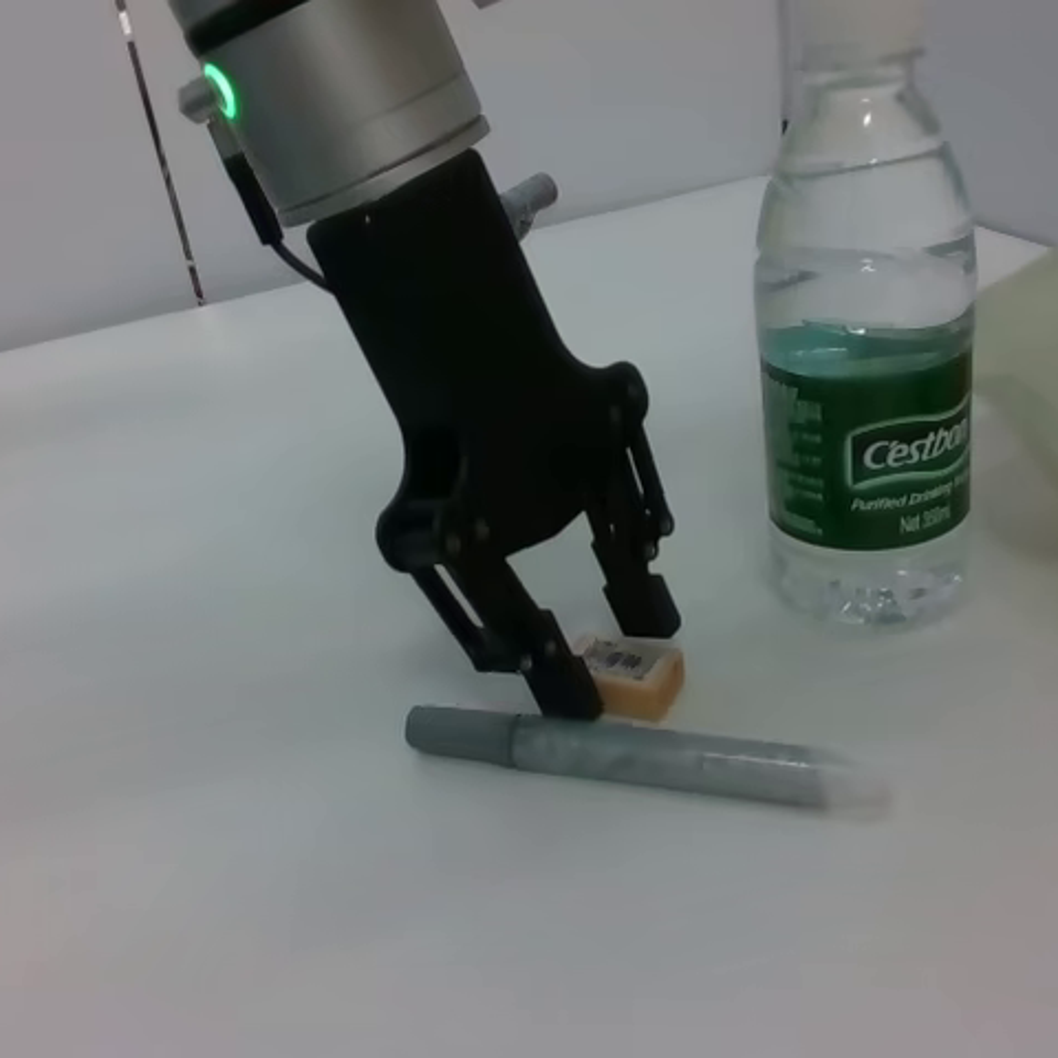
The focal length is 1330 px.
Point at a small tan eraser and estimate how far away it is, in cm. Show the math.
Location: (638, 673)
Endpoints: (593, 676), (681, 684)
Apparent span = √((681 - 593)² + (684 - 676)²) = 88 px
True span ≈ 2.6 cm
Depth = focal length × true span / apparent span = 1330 × 2.6 / 88 = 39.3 cm
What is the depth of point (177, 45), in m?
0.775
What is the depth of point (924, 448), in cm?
37.4
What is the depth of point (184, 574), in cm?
50.6
